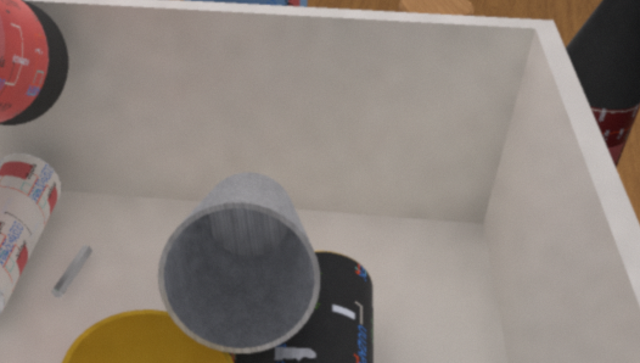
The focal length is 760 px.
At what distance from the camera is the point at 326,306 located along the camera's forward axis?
44.6cm

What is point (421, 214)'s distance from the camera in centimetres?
61.9

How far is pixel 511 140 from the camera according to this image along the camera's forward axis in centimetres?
55.6

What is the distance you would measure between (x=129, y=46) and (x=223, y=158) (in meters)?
0.11

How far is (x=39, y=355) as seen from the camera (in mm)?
482

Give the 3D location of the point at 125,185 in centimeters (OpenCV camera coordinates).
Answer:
(-15.9, 0.3, 61.4)

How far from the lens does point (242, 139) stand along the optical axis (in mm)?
582

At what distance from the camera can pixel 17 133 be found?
58.7 centimetres

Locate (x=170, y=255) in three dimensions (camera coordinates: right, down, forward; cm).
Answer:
(-7.7, 3.8, 39.1)

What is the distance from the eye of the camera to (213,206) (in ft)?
1.23

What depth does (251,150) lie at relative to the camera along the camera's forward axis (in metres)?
0.59

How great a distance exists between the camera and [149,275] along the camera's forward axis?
1.797 feet

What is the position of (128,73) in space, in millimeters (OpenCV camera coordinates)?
(-140, -79, 551)

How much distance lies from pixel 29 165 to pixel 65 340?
5.73 inches
